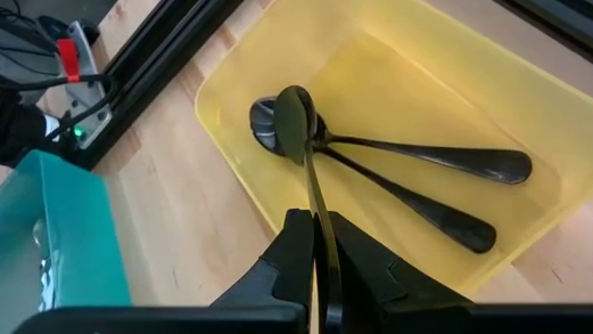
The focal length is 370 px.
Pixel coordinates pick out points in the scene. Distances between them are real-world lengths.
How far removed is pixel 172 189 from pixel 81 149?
129 mm

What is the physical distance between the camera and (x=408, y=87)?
235 millimetres

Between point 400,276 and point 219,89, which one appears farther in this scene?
point 219,89

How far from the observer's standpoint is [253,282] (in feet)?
0.216

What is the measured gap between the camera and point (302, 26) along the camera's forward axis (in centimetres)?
24.5

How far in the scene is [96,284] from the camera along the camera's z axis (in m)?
0.290

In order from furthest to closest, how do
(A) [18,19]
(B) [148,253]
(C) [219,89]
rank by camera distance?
(A) [18,19], (B) [148,253], (C) [219,89]

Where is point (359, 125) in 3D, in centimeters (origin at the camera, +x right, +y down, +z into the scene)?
(4.1, -2.7, 24.5)

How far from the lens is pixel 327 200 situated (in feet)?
0.797

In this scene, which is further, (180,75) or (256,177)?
(180,75)

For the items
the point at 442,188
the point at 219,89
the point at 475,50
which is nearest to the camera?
the point at 475,50

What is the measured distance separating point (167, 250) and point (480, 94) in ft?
0.837

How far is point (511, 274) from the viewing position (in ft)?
0.599

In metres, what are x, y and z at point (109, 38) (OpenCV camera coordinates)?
(-0.229, -0.158, 0.447)

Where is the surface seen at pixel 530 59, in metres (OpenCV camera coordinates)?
(0.128, -0.059, 0.203)

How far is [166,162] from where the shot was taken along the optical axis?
1.095ft

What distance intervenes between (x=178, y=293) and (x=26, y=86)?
246 mm

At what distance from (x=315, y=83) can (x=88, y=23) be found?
362 mm

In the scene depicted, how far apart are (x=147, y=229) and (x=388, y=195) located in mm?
215

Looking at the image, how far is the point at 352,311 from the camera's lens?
76mm

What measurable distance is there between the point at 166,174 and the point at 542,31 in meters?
0.292

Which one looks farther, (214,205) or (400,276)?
(214,205)

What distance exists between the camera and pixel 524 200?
0.187 meters
